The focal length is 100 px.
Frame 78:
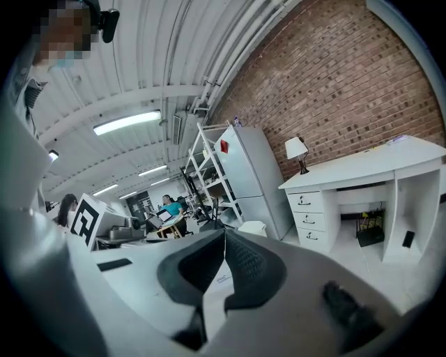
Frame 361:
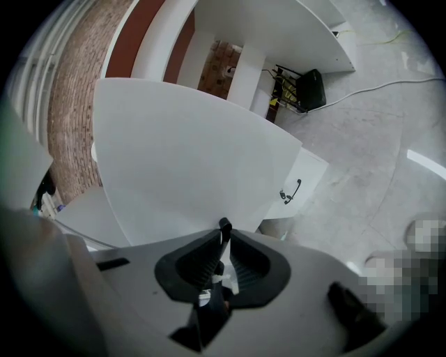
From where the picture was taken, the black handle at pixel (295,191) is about 1.1 feet away.
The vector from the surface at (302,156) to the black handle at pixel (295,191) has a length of 0.4 feet.
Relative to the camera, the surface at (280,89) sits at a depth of 2.1 feet.
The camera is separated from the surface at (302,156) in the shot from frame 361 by 1.0 feet.
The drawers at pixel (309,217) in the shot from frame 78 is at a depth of 2.5 feet.
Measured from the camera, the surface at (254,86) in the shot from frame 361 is 1.7 feet away.
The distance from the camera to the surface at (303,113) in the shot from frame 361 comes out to 1.6 feet.
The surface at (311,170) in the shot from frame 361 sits 1.1 feet from the camera.
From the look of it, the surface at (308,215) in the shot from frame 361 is 1.4 feet from the camera.
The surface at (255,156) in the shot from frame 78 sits 4.0 feet from the camera.
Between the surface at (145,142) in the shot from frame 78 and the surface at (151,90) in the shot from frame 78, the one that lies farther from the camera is the surface at (145,142) in the shot from frame 78.
